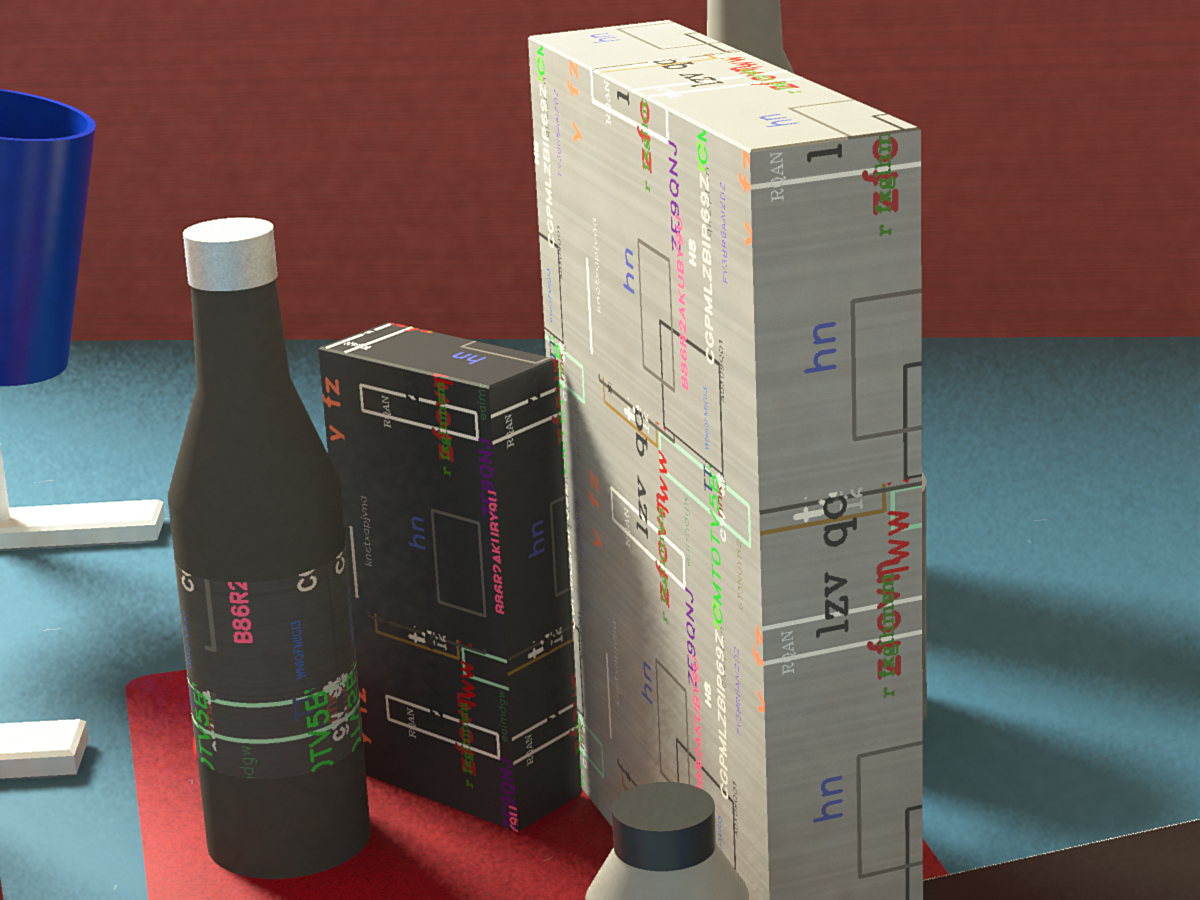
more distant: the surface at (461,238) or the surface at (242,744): the surface at (461,238)
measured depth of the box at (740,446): 73 centimeters
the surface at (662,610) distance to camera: 83 centimeters
